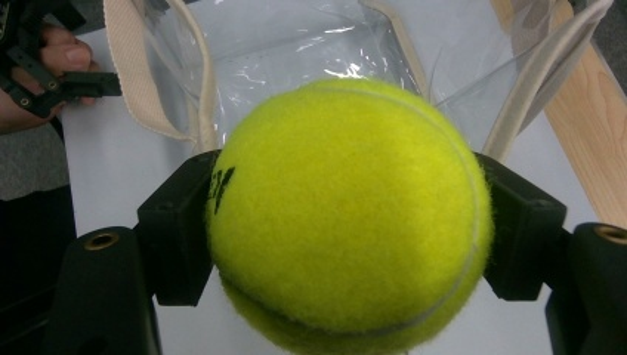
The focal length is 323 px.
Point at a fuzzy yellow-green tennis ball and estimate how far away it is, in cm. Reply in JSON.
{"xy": [348, 215], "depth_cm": 6.5}
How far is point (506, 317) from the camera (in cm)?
28.9
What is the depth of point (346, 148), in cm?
6.9
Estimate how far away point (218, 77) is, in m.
0.359
